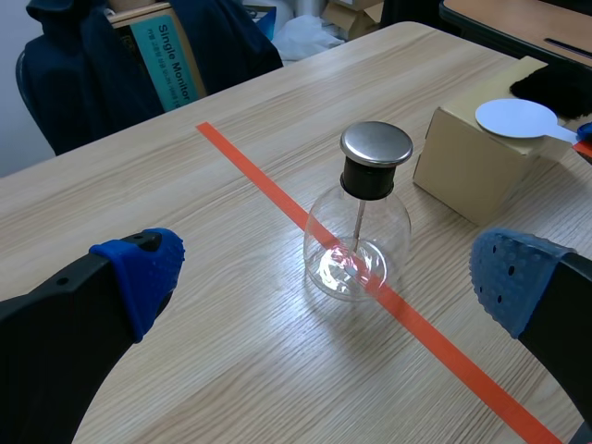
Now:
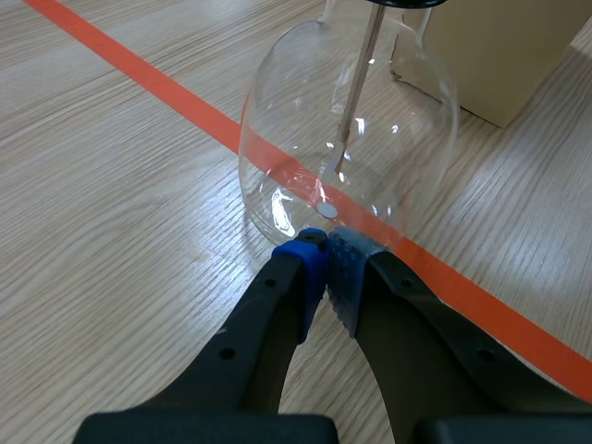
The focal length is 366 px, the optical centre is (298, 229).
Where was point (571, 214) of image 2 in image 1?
hidden
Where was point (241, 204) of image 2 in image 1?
[304, 263]
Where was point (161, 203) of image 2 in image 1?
[263, 258]
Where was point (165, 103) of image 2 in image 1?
[269, 198]
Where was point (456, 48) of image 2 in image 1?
[447, 176]
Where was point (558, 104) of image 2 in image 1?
[530, 211]
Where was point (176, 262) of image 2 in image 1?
[267, 289]
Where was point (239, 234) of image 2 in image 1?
[300, 279]
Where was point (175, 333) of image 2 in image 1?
[264, 324]
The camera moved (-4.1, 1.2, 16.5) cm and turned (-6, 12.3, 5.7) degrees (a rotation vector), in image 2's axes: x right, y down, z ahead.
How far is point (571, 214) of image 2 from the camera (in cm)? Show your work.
Same point in image 1: hidden, so can't triangulate
Depth ≈ 22.0 cm
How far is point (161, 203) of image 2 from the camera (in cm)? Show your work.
Same point in image 1: (263, 258)
Lens distortion: small
Corrected for the turn = (263, 258) rotated by (6, -12.3, -5.7) degrees = (182, 227)
Disparity in y = 227 - 203 = 24 px
Pixels from centre = 227 - 229 = -2 px
Depth = (focal length × move down - pixels from centre × move ahead) / disparity = (366 × 1.2 - (-2) × 16.5) / 24 = (439.2 - (-33)) / 24 = 472.2 / 24 = 19.7 cm
